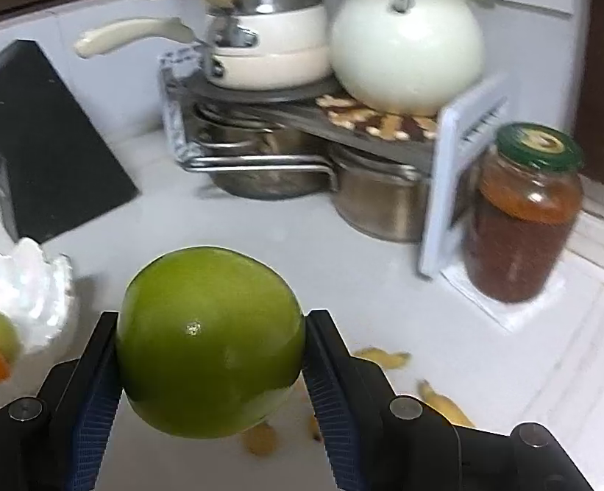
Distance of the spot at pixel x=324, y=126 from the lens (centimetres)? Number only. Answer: 41.8
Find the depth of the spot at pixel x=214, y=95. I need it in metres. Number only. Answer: 0.493
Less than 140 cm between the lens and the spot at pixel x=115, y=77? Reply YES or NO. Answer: YES
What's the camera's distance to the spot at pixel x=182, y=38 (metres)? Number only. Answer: 0.445
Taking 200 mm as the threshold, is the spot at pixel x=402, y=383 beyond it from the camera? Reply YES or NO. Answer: YES
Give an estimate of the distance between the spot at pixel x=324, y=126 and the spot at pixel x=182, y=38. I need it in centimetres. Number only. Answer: 18.8
